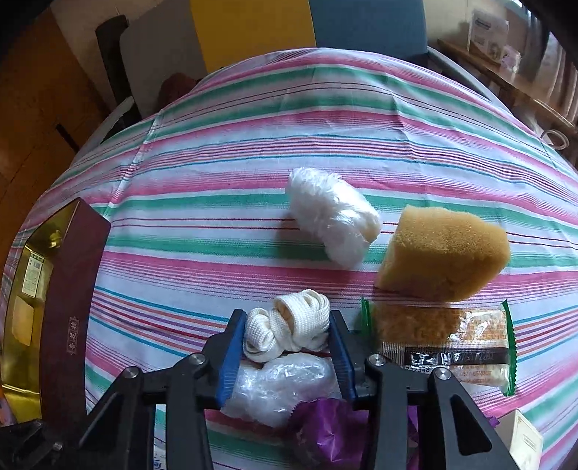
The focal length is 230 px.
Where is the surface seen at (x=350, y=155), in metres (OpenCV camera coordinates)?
(0.056, -0.074, 0.196)

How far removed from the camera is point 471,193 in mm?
158

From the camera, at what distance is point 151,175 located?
23.0 cm

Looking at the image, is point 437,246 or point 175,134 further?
point 175,134

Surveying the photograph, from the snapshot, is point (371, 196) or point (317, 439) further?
point (371, 196)

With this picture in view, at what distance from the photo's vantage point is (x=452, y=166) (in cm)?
17.5

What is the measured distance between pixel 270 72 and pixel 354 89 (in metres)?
0.105

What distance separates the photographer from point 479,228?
0.072 meters

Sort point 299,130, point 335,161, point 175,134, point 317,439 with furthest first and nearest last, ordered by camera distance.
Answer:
point 175,134
point 299,130
point 335,161
point 317,439

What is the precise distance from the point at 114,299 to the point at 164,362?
81 millimetres

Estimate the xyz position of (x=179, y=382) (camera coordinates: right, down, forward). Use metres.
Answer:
(-0.036, 0.048, 0.057)

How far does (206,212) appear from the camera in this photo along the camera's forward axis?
185mm

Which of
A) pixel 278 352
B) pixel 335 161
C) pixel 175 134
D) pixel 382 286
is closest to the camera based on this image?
pixel 278 352

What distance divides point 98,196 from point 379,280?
365 mm

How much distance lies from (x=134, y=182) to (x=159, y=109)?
71.8 centimetres

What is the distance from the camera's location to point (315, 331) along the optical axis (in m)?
0.104

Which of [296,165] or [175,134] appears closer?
[296,165]

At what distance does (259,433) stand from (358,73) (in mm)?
345

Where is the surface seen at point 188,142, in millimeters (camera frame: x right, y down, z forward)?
(-123, -118, 249)

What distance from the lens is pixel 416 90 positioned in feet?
0.700

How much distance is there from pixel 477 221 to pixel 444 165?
0.454 feet

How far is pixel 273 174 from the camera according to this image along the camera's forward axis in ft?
0.642

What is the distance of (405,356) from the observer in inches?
3.37
